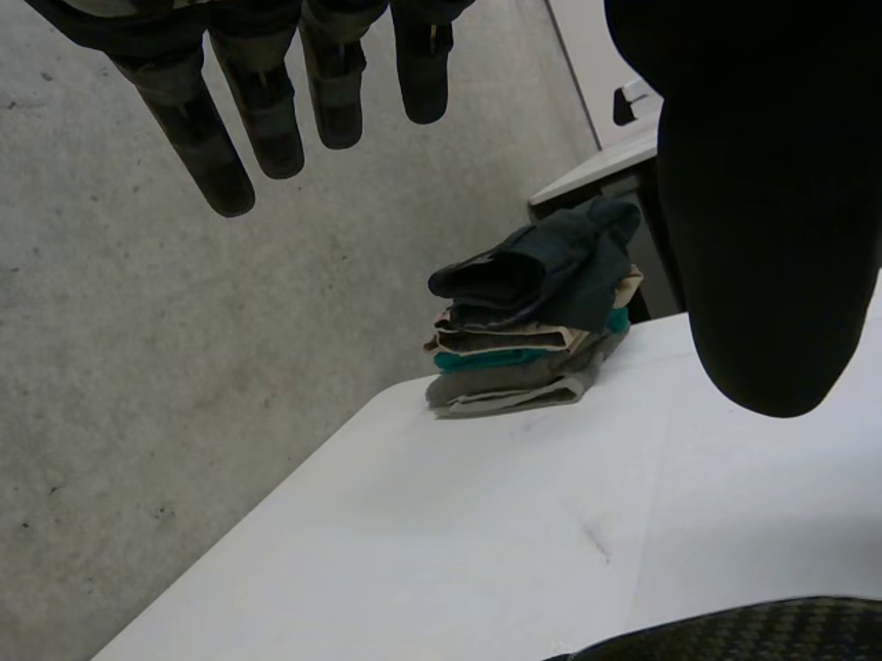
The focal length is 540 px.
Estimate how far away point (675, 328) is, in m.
0.669
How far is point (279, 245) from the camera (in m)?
0.880
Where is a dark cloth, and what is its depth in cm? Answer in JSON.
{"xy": [556, 271], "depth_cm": 55.9}
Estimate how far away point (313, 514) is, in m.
0.633
